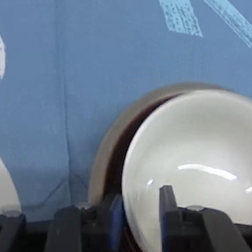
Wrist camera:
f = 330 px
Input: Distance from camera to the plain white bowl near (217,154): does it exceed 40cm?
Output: no
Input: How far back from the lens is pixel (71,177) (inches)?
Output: I'd say 7.7in.
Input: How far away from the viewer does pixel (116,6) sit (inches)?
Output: About 10.3in from the camera.
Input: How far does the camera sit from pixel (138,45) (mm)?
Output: It's about 251mm away.
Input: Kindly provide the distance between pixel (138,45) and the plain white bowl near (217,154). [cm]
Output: It's about 11.3cm.
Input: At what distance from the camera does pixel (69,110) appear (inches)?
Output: Somewhere near 8.4in.
